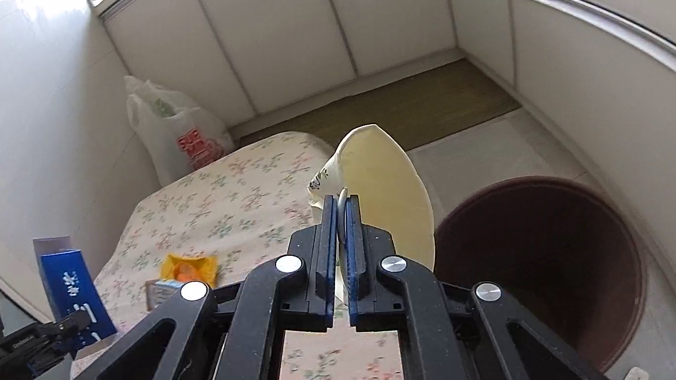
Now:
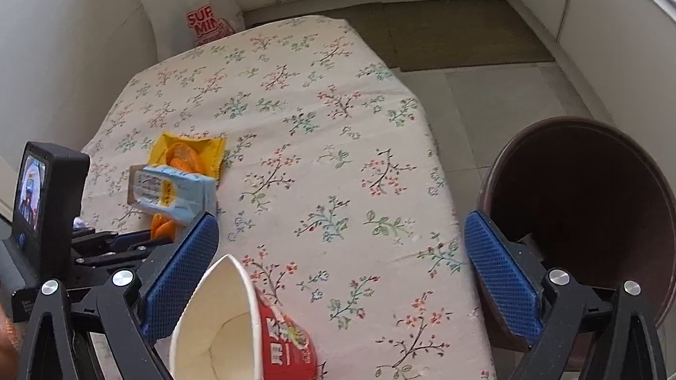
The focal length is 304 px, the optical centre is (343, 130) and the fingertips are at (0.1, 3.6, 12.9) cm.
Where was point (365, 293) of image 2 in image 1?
[330, 363]
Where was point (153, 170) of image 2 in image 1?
[163, 283]
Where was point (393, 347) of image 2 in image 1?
out of view
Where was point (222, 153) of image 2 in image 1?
[216, 268]
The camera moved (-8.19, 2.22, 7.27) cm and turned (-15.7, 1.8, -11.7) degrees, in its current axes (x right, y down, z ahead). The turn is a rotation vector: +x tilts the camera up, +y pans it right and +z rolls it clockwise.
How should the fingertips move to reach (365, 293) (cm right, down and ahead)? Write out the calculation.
In image 1: (330, 363)
Lens distortion: too large to triangulate
Depth ≈ 22.7 cm
Right of the camera ≈ 1.9 cm
Down from the camera ≈ 13.6 cm
Offset = (right, down, depth) - fingertips = (1.9, 13.6, 22.7) - (0.1, 3.6, 12.9) = (1.8, 10.0, 9.8) cm
Between the fingers? no
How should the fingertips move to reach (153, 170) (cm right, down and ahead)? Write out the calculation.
In image 1: (163, 283)
Lens distortion: too large to triangulate
Depth ≈ 28.2 cm
Right of the camera ≈ -20.7 cm
Down from the camera ≈ 4.3 cm
Offset = (right, down, depth) - fingertips = (-20.7, 4.3, 28.2) - (0.1, 3.6, 12.9) = (-20.8, 0.7, 15.3) cm
Between the fingers? no
